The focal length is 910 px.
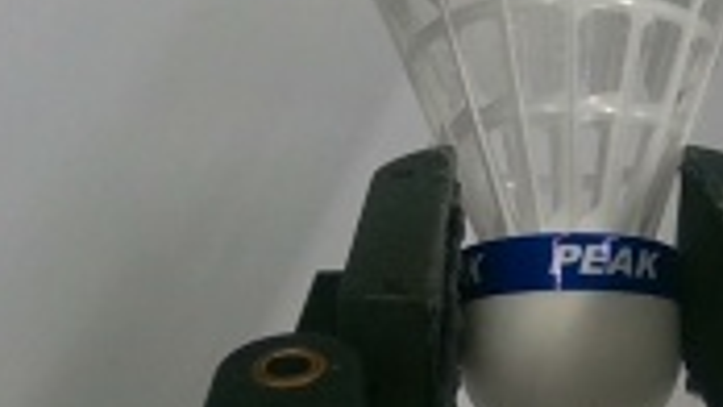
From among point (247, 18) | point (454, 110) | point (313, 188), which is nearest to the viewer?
point (454, 110)

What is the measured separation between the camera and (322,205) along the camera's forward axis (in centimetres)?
25.7

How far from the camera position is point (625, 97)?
8.8 centimetres

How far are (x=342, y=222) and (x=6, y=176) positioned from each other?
9.2 centimetres

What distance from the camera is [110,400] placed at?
234mm

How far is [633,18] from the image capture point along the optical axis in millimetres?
86

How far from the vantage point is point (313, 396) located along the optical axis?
6.9 centimetres

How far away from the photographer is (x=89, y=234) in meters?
0.253

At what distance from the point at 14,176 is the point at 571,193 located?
205 millimetres

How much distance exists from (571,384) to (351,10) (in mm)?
211

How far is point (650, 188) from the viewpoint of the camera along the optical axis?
92 mm

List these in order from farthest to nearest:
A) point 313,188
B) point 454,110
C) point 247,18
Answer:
1. point 247,18
2. point 313,188
3. point 454,110

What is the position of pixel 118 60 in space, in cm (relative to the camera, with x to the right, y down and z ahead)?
(-7.0, -4.3, 27.7)

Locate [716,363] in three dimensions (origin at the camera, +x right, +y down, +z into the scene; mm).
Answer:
(35, 16, 85)

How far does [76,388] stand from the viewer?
23.6 cm

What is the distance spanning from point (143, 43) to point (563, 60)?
21.2cm

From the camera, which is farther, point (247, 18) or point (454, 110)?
point (247, 18)

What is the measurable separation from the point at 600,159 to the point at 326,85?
0.190m

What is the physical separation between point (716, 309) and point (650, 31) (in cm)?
2.9

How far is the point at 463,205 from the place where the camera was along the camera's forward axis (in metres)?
0.100

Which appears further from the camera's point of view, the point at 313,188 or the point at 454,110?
the point at 313,188

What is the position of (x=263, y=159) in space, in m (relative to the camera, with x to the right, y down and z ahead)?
(-0.027, -0.013, 0.263)
